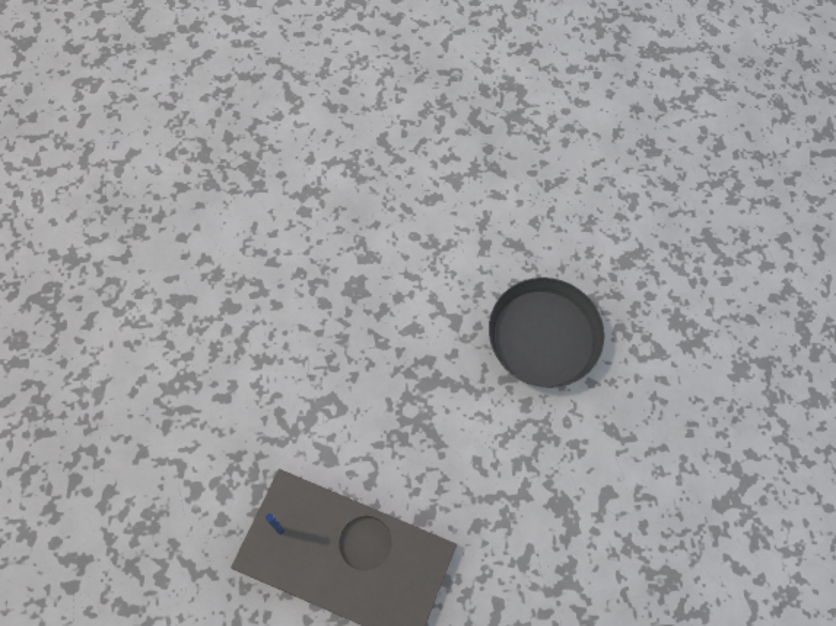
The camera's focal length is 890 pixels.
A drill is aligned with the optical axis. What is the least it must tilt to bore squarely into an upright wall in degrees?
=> roughly 69°
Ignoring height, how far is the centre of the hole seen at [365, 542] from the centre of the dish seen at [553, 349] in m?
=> roughly 0.225 m
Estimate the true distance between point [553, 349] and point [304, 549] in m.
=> roughly 0.260 m
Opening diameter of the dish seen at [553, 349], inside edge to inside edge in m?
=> roughly 0.096 m
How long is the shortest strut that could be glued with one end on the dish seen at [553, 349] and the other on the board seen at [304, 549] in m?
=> roughly 0.139 m
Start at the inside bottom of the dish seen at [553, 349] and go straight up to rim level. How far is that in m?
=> roughly 0.017 m
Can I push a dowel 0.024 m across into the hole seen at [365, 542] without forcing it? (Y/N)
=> Y
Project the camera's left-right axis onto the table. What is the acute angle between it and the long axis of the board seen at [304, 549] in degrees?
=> roughly 23°
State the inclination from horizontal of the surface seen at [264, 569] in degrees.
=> roughly 0°
